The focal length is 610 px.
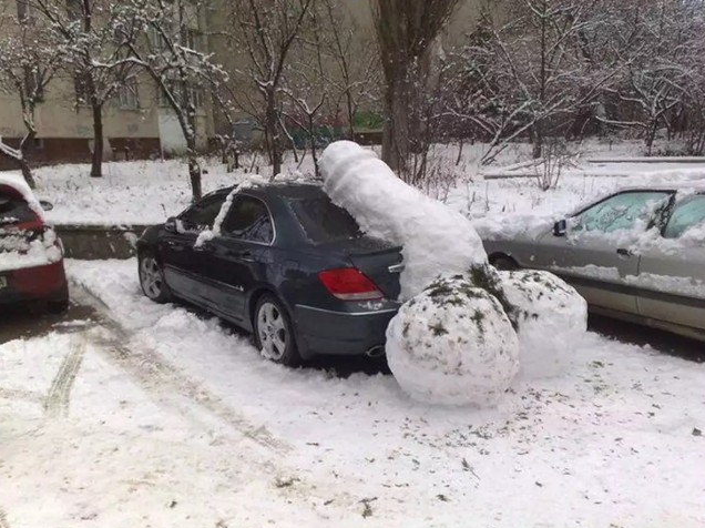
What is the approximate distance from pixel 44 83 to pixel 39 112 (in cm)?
1138

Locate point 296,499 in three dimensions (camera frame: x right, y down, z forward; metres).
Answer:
(-0.29, 1.22, 3.15)

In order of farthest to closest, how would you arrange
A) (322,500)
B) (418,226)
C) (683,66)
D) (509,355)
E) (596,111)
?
1. (596,111)
2. (683,66)
3. (418,226)
4. (509,355)
5. (322,500)

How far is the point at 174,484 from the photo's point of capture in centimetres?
327

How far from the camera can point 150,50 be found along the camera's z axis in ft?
43.2

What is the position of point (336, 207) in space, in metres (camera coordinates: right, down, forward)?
(-0.14, -0.48, 5.22)

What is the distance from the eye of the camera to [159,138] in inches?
1064

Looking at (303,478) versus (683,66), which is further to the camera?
(683,66)

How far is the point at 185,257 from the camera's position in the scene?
240 inches

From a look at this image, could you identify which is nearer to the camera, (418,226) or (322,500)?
(322,500)

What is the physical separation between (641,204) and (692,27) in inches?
765

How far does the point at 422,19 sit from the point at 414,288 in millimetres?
7639

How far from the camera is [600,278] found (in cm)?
561

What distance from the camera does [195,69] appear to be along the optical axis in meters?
10.9

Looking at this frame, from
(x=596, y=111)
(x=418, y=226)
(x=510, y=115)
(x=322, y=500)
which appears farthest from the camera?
(x=596, y=111)

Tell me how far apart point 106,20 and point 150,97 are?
14.2 metres

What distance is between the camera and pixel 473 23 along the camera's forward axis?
78.6ft

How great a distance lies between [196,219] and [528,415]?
383 centimetres

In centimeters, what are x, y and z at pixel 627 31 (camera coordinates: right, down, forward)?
(955, -805, 2115)

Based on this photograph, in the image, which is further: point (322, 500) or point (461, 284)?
point (461, 284)

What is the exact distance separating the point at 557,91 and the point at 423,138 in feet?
31.3

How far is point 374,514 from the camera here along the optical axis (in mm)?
3034

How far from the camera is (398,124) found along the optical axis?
10.7 m
